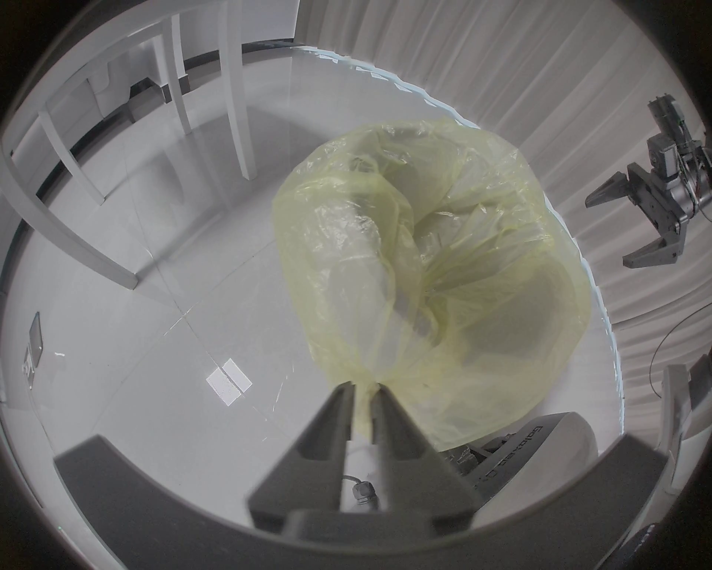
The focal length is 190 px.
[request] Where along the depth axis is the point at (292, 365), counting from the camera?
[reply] Maybe 0.275 m.
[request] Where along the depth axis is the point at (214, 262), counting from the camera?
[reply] Maybe 0.289 m.
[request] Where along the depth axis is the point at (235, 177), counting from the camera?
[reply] Maybe 0.351 m.
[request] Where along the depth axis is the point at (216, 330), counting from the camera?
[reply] Maybe 0.259 m.
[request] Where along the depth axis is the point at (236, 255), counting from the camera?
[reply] Maybe 0.303 m.
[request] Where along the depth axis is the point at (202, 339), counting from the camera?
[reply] Maybe 0.248 m.
